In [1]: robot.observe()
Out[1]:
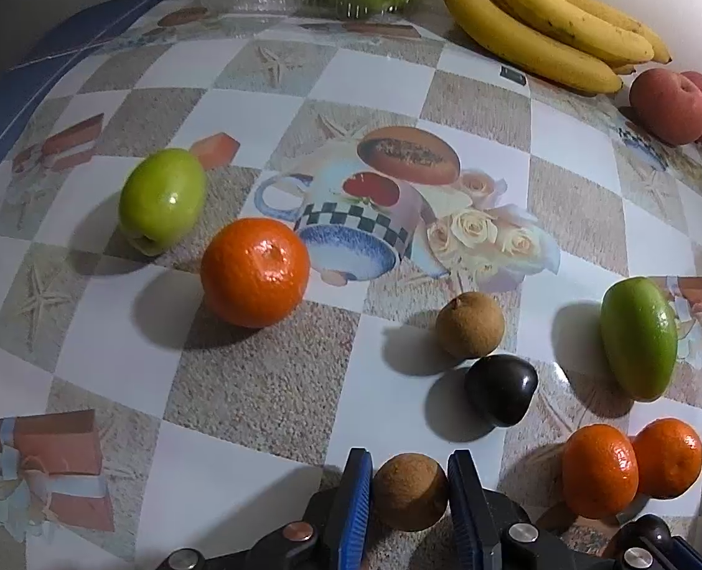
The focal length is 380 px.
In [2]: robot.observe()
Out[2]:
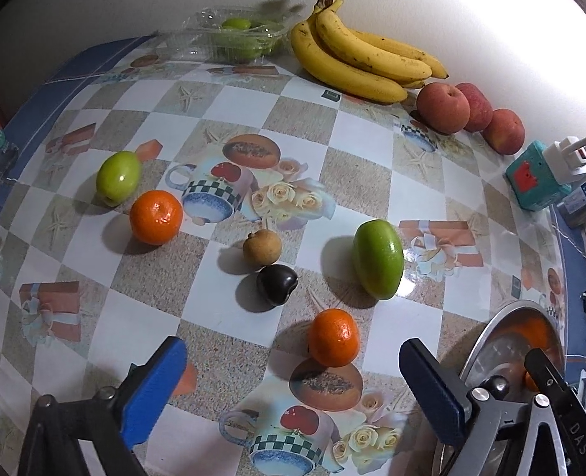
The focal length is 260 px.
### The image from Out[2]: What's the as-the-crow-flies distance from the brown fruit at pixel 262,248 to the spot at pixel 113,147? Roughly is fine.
21 cm.

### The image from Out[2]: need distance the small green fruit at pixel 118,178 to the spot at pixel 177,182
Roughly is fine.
5 cm.

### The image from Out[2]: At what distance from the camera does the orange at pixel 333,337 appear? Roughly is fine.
14 cm.

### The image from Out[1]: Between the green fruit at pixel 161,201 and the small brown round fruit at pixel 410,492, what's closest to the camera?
The small brown round fruit.

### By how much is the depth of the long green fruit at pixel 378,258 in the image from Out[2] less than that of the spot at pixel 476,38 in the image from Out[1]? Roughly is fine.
8 cm.

